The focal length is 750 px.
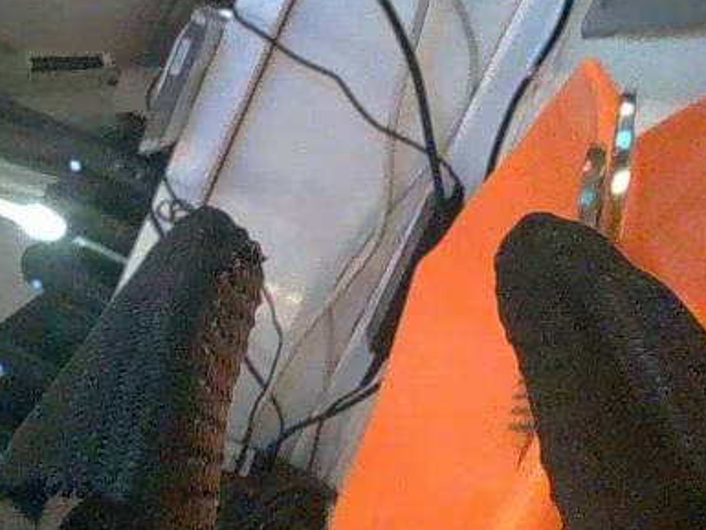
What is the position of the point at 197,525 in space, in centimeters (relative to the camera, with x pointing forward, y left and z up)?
(7.4, 1.5, -2.6)

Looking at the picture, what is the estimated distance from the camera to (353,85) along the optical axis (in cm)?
58.5

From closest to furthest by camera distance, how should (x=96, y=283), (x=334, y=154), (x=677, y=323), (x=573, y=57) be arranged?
(x=677, y=323) → (x=573, y=57) → (x=334, y=154) → (x=96, y=283)

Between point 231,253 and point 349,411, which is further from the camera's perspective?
point 349,411

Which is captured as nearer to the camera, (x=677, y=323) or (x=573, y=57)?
(x=677, y=323)

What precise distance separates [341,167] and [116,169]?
20.8cm

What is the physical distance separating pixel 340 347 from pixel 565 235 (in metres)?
0.56

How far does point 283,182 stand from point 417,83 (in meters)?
0.15

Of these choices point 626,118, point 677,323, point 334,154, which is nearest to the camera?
point 677,323

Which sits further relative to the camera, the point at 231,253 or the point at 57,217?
the point at 57,217

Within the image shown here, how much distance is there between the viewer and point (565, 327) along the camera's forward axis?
3.31 inches

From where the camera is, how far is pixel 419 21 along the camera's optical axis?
535 millimetres

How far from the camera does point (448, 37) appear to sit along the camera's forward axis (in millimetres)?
573

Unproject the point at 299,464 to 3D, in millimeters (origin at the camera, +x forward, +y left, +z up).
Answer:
(650, 47, -171)

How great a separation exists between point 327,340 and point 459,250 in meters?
0.33

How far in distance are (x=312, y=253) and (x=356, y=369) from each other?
0.10 meters

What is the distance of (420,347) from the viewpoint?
0.34 meters

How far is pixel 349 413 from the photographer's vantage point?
0.64 m

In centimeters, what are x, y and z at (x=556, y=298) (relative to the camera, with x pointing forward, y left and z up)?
(8.7, -2.3, -0.4)

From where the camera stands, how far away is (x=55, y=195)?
0.67 m

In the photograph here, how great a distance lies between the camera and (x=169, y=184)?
602mm

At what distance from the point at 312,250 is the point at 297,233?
0.062 feet

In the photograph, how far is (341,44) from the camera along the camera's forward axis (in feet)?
1.89
